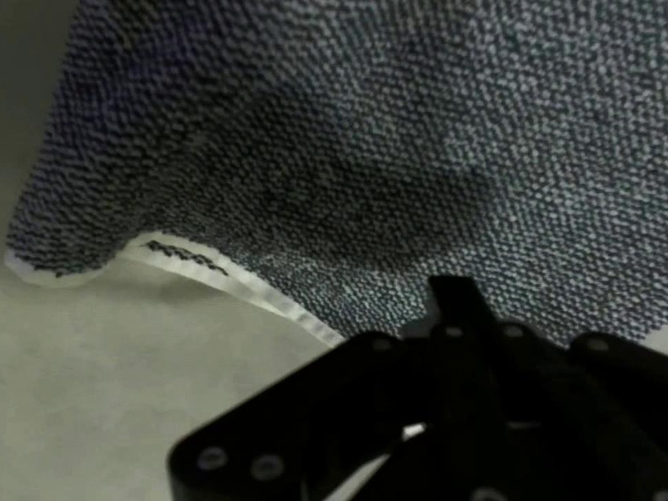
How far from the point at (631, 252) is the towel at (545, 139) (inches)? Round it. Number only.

2

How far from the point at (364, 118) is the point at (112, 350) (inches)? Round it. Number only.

7

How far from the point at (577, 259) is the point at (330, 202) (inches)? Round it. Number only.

4

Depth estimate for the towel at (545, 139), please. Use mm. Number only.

166

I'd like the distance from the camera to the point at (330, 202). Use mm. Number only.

186

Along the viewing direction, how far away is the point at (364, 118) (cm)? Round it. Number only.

16

